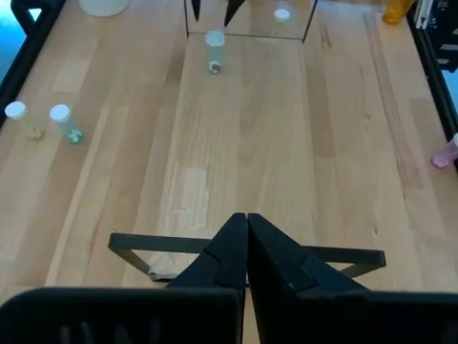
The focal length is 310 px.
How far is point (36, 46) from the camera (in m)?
0.552
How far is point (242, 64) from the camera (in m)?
0.497
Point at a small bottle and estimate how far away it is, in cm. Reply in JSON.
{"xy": [60, 110], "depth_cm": 42.2}
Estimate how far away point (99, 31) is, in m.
0.591
